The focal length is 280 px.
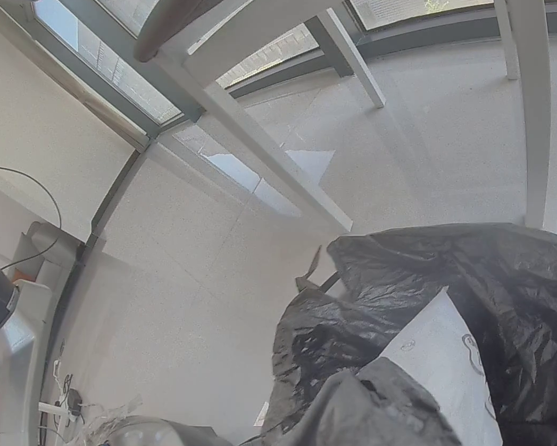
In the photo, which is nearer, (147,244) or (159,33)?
(159,33)

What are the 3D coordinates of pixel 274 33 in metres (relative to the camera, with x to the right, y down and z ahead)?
(-0.011, -0.164, 0.217)

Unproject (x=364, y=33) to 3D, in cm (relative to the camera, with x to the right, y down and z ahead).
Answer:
(25.8, -65.8, 80.4)

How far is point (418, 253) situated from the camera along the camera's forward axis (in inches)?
6.10

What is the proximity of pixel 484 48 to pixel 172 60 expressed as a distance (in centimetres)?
70.4

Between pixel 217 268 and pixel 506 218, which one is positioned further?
pixel 217 268

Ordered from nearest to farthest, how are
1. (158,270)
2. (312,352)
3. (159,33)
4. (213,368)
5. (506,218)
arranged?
(312,352) < (159,33) < (506,218) < (213,368) < (158,270)

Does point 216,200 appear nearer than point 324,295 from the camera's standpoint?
No

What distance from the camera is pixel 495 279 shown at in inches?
4.86

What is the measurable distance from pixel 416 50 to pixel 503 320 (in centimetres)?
84.2

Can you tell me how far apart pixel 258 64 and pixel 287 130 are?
63.6 cm

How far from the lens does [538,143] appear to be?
0.588 ft

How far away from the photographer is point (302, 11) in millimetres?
187

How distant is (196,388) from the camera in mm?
604

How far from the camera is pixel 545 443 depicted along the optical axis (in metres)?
0.078

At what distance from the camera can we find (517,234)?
0.112 meters

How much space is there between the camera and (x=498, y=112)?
0.389m

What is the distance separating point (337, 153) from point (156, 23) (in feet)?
1.677

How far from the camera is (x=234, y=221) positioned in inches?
32.94

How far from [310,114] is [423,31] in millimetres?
431

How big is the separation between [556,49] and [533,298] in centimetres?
67.7

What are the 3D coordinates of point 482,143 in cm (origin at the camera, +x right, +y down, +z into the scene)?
(35.3, -14.9, 38.8)

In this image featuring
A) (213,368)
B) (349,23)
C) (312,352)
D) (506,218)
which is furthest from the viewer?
(349,23)
